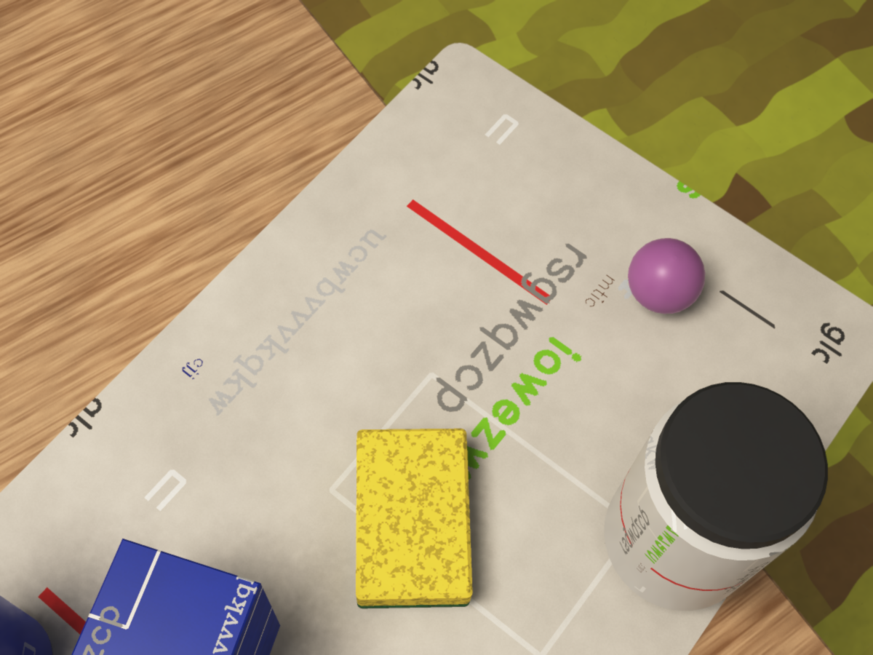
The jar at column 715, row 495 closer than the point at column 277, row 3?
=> Yes.
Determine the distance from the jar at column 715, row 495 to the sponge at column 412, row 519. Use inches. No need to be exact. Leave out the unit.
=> 7
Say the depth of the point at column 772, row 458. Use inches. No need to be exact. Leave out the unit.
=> 19
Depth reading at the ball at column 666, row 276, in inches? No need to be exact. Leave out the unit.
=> 25
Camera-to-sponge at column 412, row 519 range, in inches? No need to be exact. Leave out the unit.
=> 23
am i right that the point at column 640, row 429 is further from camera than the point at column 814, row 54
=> No.
